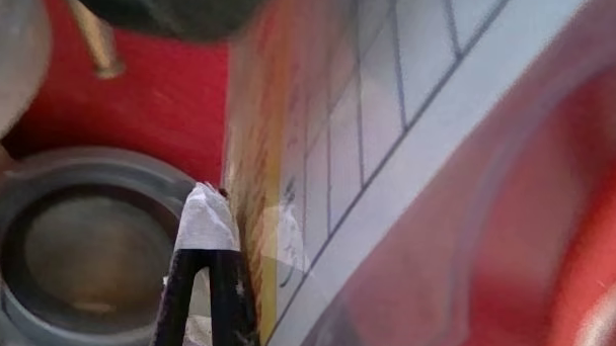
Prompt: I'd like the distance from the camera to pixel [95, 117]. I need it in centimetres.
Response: 26.4

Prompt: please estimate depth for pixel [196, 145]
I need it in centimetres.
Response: 27.2

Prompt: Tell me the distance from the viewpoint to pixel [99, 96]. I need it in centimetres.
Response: 25.6

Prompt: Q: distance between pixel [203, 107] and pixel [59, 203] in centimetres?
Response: 6.8

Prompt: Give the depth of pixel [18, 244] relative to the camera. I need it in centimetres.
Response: 22.7

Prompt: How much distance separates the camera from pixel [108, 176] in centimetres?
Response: 25.6

